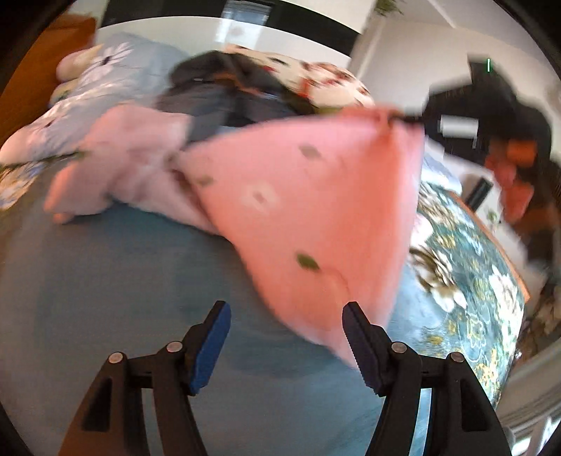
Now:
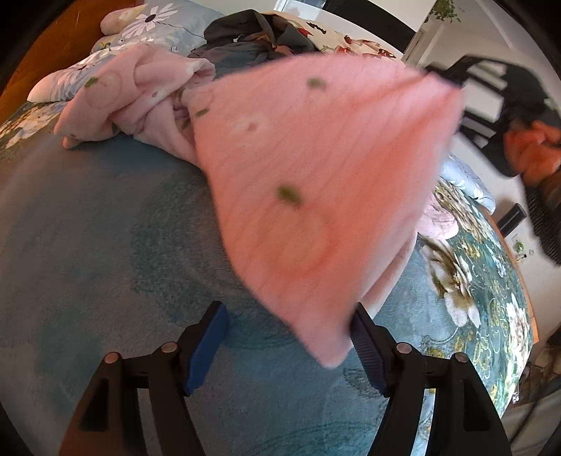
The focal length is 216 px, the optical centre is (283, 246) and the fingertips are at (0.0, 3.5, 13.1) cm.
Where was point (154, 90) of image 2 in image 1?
[146, 158]
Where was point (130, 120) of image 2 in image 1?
[125, 189]
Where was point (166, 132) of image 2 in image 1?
[169, 200]
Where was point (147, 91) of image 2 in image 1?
[139, 160]
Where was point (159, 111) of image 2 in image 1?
[156, 178]
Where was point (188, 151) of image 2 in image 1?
[196, 218]
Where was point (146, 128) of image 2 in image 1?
[145, 197]
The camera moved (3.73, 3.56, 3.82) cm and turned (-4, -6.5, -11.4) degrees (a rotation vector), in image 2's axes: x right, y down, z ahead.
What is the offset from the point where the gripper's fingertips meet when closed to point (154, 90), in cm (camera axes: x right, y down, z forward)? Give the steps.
Same point in image 1: (146, 158)
Lens distortion: too large to triangulate
Depth by eye ≈ 15.9 cm
Right of the camera ≈ -14.4 cm
Down from the camera ≈ -17.3 cm
Offset = (right, down, depth) - fingertips = (-14.4, -17.3, 15.9) - (0.0, 3.5, 13.1) = (-14.4, -20.8, 2.8) cm
Between the fingers? no
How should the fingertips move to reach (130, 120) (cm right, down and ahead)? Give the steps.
Same point in image 1: (125, 189)
Lens distortion: too large to triangulate
Depth by eye ≈ 17.4 cm
Right of the camera ≈ -18.1 cm
Down from the camera ≈ -15.0 cm
Offset = (right, down, depth) - fingertips = (-18.1, -15.0, 17.4) - (0.0, 3.5, 13.1) = (-18.1, -18.5, 4.3) cm
Between the fingers? no
